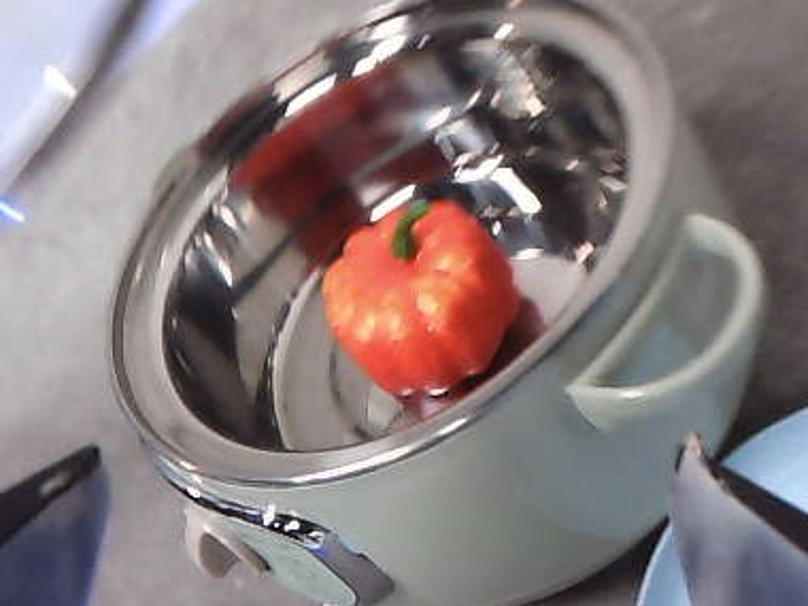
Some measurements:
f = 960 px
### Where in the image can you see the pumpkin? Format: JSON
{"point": [422, 298]}

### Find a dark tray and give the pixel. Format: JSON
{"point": null}

